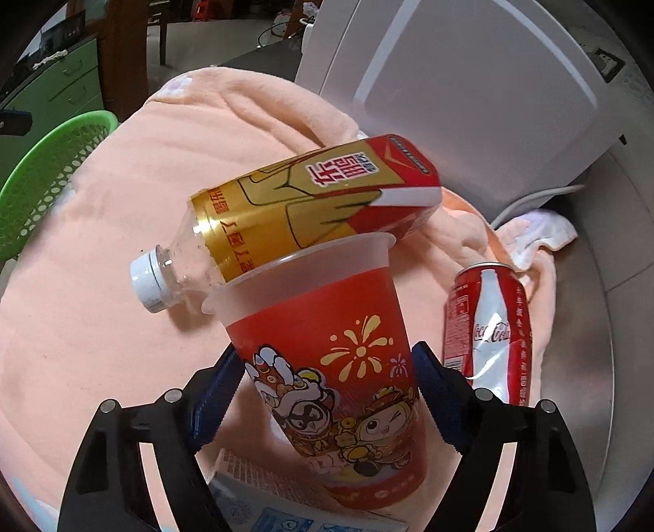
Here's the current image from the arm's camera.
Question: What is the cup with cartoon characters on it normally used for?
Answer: Holding drinks

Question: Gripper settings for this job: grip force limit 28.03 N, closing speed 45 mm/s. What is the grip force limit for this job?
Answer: 28.03 N

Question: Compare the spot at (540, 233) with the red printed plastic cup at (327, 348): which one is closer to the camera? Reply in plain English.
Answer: The red printed plastic cup, by the look of it.

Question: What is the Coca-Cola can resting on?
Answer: The peach blanket

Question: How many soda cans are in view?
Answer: One

